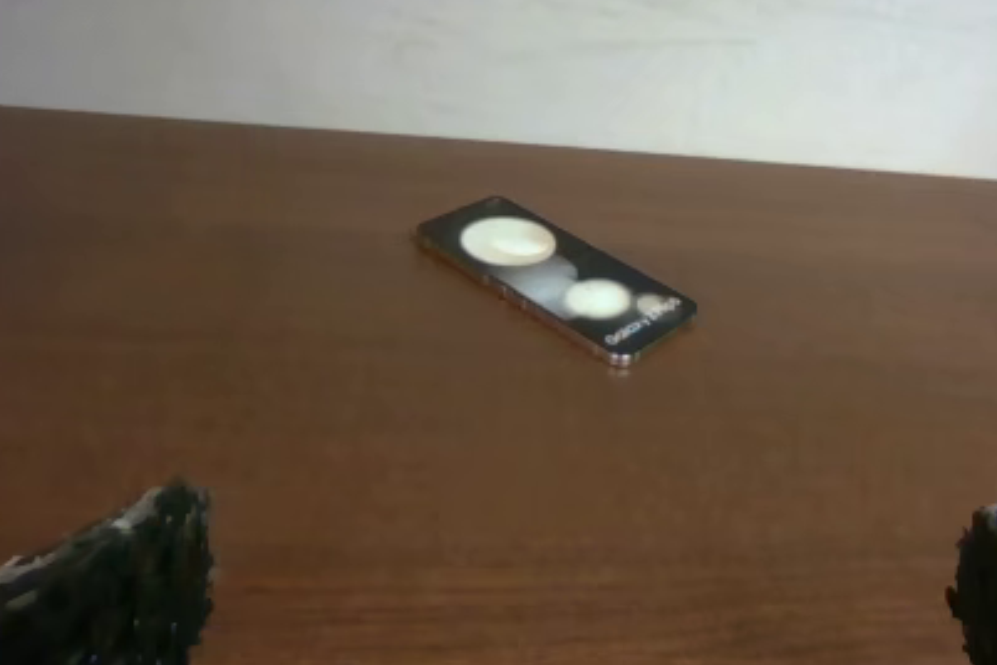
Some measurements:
**How far ahead of the fingertips is the black phone at (556, 284), measured along the gripper's pointing direction in m? Return JSON.**
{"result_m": 0.329}

**How far must the arm move sideways so the gripper is aligned with the black phone at (556, 284) in m? Return JSON. Positive means right.**
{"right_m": -0.024}

